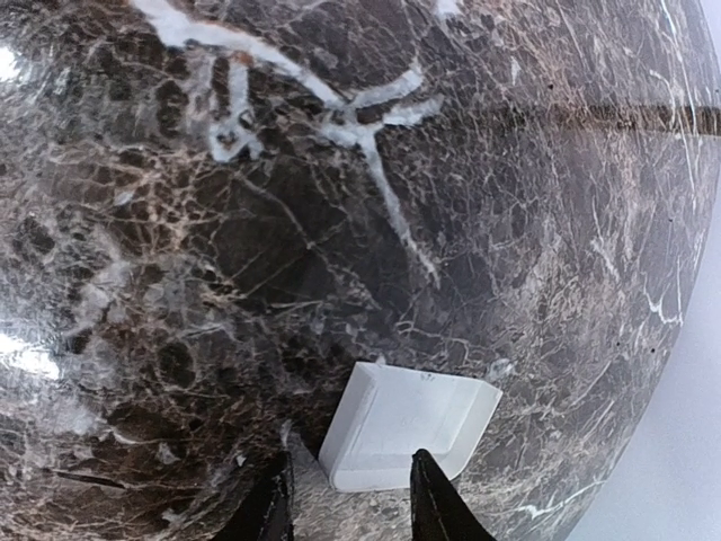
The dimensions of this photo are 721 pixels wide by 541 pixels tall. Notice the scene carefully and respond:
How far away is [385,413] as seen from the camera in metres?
0.099

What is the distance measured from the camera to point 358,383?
9.3cm

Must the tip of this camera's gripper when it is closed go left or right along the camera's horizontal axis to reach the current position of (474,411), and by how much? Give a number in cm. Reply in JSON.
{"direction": "right", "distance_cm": 4.1}

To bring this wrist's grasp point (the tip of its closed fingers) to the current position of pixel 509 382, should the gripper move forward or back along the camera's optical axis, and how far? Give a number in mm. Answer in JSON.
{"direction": "forward", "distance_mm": 42}

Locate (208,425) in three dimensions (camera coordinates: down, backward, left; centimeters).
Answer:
(3.6, -8.2, 3.3)

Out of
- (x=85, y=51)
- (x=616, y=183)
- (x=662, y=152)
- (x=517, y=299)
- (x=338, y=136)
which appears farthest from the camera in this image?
(x=662, y=152)

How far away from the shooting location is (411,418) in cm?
10.5

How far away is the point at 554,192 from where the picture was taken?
0.122 meters

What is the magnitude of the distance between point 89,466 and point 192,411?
31 millimetres

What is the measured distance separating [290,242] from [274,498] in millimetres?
55

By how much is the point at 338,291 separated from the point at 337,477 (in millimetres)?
50

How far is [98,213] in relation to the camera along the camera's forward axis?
0.061 metres

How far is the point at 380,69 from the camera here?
0.266 ft

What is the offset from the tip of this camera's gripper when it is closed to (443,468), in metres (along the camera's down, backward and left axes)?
(0.014, -0.022, -0.031)

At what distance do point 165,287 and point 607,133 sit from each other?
0.173 meters

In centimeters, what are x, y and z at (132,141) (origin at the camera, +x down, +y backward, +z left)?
(-2.4, -6.1, 4.0)

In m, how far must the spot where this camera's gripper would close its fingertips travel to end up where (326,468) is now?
0.007

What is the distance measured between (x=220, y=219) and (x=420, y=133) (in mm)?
52

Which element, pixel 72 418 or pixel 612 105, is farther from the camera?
pixel 612 105

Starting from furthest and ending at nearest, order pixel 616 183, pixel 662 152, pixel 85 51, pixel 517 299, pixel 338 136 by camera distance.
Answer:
1. pixel 662 152
2. pixel 616 183
3. pixel 517 299
4. pixel 338 136
5. pixel 85 51

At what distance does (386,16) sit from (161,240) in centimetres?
7.2

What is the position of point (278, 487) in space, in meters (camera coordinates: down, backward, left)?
(0.047, -0.074, 0.016)

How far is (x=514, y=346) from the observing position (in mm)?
130

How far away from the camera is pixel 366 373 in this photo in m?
0.093

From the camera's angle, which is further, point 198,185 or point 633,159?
point 633,159

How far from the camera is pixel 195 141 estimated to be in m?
0.067
